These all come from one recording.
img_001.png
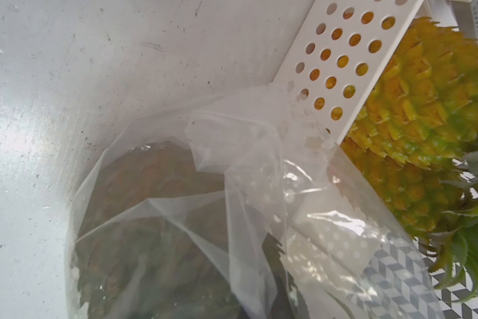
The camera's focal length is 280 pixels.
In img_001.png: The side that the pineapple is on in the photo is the right.
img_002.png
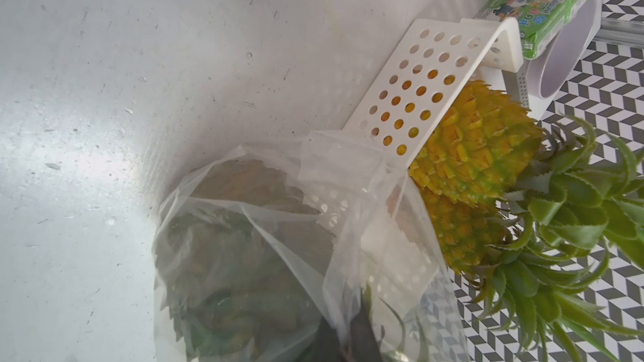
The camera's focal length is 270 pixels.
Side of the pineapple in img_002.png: right.
